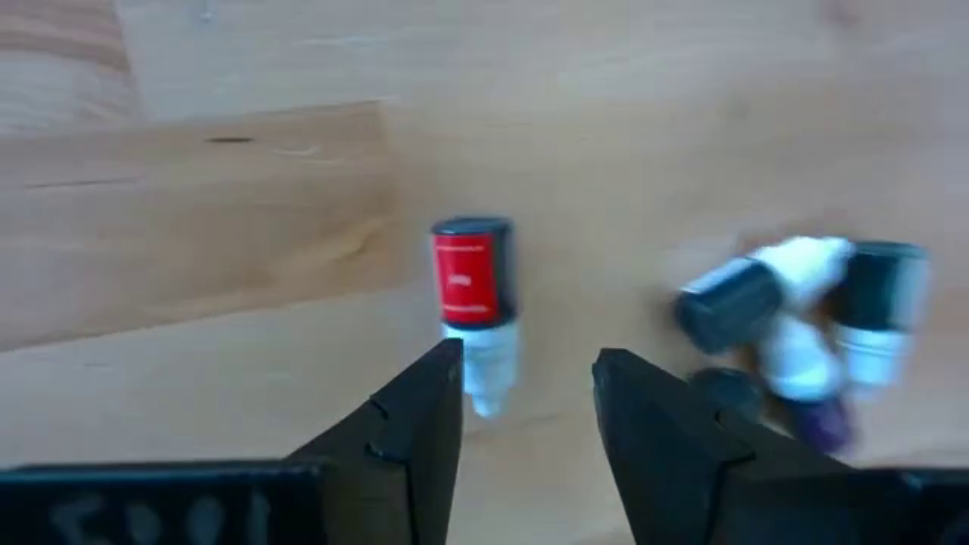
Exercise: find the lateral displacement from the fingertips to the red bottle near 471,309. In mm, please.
Roughly 14 millimeters left.
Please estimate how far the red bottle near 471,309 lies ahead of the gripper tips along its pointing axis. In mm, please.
It's 8 millimeters.
